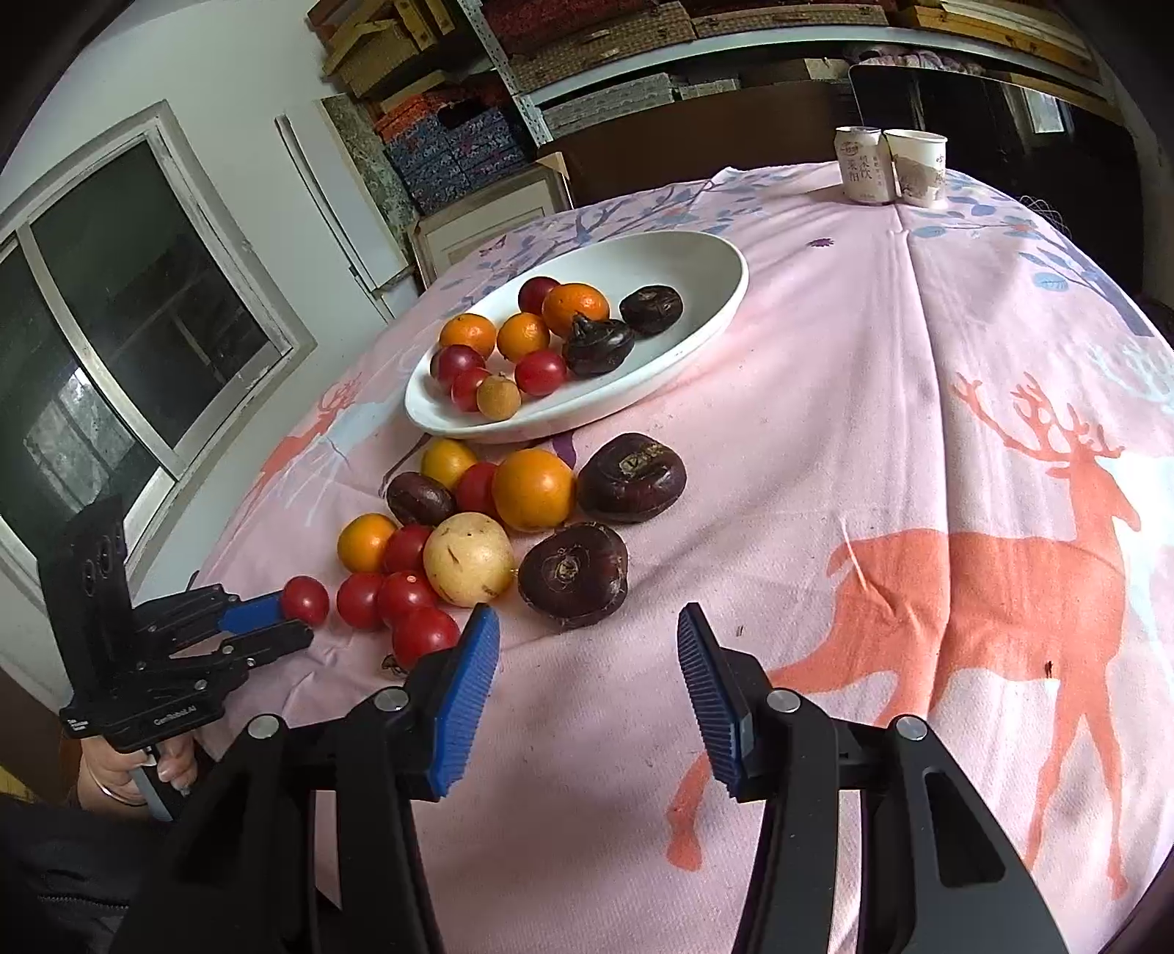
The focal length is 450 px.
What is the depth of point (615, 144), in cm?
100.2
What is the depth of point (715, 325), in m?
0.212
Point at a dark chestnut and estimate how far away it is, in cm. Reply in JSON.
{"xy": [574, 574], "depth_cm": 16.3}
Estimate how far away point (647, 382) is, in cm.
21.2
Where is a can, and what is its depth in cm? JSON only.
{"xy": [864, 165], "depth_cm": 31.4}
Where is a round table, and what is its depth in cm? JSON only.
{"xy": [916, 440], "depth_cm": 15.9}
